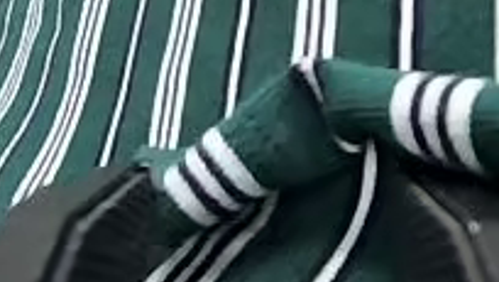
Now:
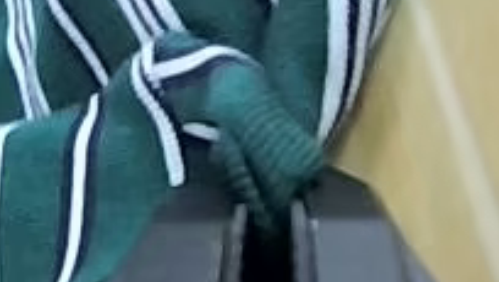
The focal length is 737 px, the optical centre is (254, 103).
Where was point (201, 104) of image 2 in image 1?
moved
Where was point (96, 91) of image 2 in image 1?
moved
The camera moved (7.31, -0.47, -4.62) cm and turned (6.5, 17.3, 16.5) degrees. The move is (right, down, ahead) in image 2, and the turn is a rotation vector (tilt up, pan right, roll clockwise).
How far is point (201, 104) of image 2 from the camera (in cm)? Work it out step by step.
Same point in image 1: it moved, so can't triangulate
Depth by eye ≈ 9.6 cm
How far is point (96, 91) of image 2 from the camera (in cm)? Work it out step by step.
Same point in image 1: it moved, so can't triangulate
Depth by eye ≈ 11.6 cm
